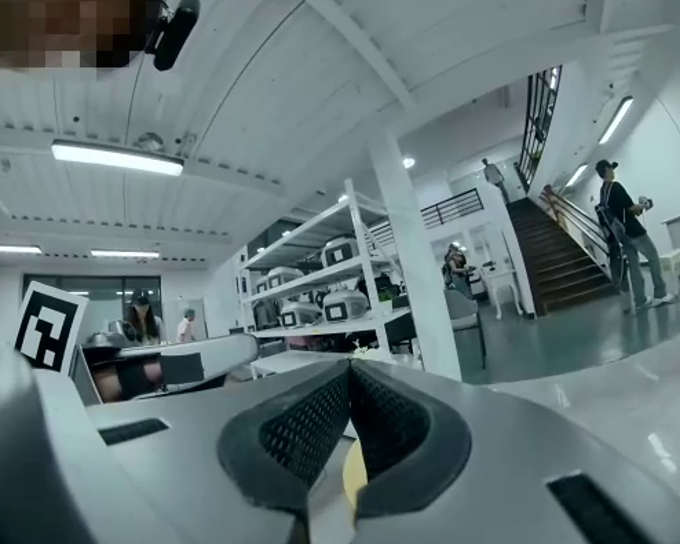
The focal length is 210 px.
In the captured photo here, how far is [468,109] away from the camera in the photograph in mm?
4351

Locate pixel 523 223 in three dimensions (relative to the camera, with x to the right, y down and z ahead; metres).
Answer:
(4.395, -1.110, 3.845)

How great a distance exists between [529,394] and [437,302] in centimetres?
102.3

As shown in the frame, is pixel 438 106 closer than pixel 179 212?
Yes

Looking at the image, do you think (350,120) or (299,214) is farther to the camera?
(299,214)

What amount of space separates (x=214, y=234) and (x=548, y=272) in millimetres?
6006

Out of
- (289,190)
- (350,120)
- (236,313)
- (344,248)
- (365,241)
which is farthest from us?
(236,313)

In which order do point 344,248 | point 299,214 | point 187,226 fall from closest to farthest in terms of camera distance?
point 344,248, point 187,226, point 299,214

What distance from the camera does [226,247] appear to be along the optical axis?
4034mm

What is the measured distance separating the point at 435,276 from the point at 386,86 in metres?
1.691

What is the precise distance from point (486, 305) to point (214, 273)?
6.638 metres

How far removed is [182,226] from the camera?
303.7 centimetres

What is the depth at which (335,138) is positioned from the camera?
1.961 meters

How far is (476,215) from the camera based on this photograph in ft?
17.850

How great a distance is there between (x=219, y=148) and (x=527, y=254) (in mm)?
4053

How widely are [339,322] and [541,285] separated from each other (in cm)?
327.0

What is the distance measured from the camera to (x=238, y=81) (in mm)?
1134

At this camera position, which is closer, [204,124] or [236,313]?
[204,124]

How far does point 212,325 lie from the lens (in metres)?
4.651

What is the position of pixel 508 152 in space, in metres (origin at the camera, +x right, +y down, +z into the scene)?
(5.301, -3.756, 4.763)

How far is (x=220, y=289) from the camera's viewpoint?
197.08 inches

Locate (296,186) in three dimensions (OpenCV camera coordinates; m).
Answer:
(-0.564, -1.083, 2.510)

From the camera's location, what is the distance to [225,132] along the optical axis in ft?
5.195
